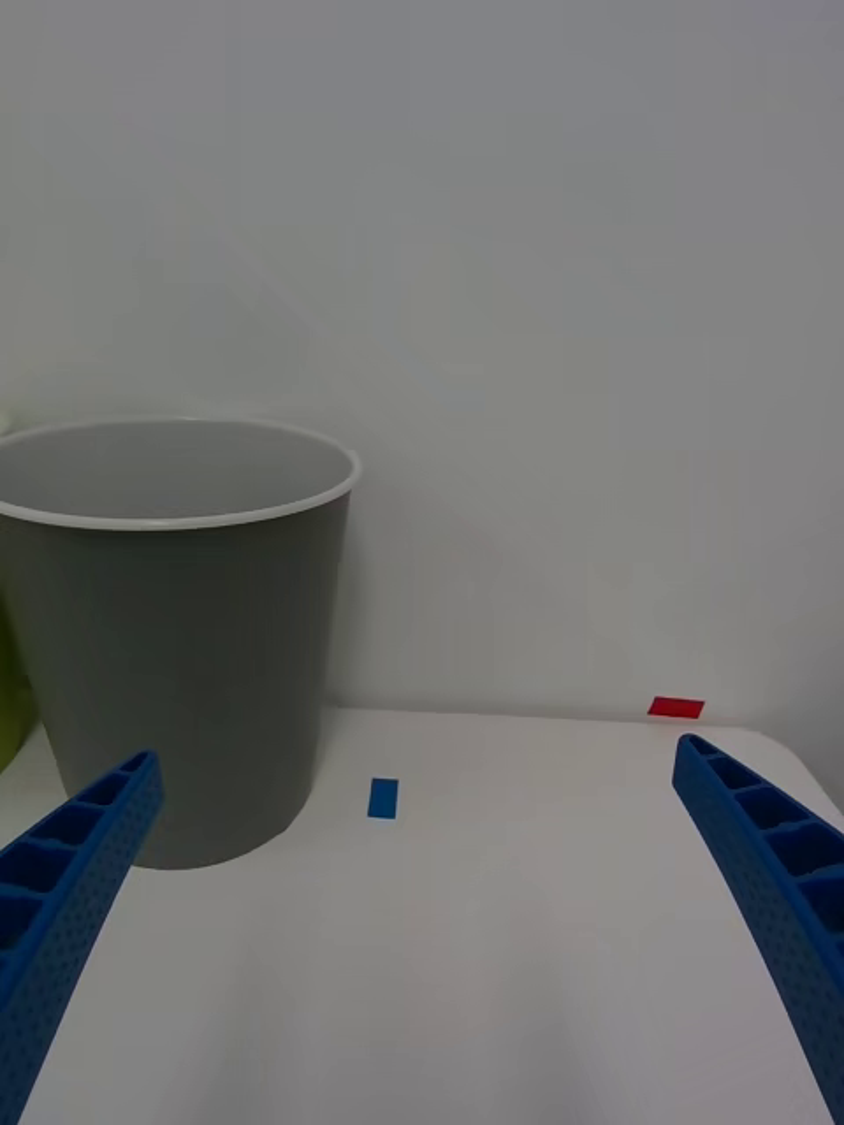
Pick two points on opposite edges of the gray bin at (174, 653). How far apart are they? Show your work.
Actual size ~ 28.4 cm
Edges: (180, 420), (180, 869)
Apparent size = 869 - 420 = 449 px
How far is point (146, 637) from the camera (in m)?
0.323
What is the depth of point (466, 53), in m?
0.386
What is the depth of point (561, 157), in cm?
40.8
